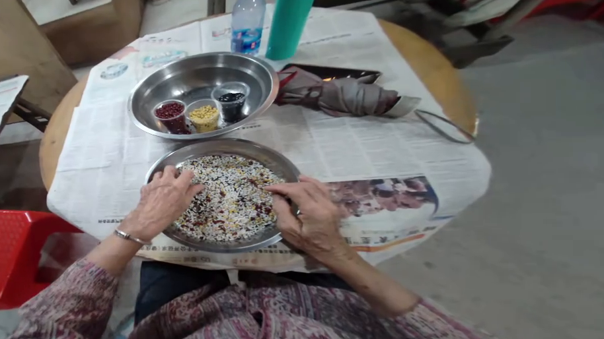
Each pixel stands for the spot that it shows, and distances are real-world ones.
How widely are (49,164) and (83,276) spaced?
1.312 ft

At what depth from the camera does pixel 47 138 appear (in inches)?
12.68

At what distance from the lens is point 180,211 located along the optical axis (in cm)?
26.4

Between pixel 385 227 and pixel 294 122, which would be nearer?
pixel 385 227

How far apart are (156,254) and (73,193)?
25.1 cm

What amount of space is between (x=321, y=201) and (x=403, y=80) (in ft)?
1.213

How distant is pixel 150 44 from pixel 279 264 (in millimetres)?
798

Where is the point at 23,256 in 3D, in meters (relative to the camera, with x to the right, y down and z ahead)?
(-0.574, 0.281, 0.243)

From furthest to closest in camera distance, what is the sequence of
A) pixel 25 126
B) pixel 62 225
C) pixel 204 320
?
pixel 25 126 → pixel 62 225 → pixel 204 320

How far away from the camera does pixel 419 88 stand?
0.548 m

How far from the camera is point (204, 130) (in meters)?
0.386

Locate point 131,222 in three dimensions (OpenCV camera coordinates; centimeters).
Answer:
(-18.5, 9.0, 21.0)

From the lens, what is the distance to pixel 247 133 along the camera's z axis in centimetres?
44.0

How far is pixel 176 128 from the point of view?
0.382 meters

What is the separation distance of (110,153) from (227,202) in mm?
289

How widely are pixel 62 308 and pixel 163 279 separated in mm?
182

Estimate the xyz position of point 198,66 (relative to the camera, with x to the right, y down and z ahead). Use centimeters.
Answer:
(-15.9, -25.7, 37.7)

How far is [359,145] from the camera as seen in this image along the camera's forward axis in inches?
18.36

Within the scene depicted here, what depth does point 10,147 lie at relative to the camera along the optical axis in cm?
63.7

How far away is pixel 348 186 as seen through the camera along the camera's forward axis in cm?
42.6

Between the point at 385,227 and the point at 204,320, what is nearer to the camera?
the point at 204,320

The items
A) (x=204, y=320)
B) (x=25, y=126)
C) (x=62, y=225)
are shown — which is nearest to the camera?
(x=204, y=320)

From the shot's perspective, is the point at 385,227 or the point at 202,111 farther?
the point at 385,227
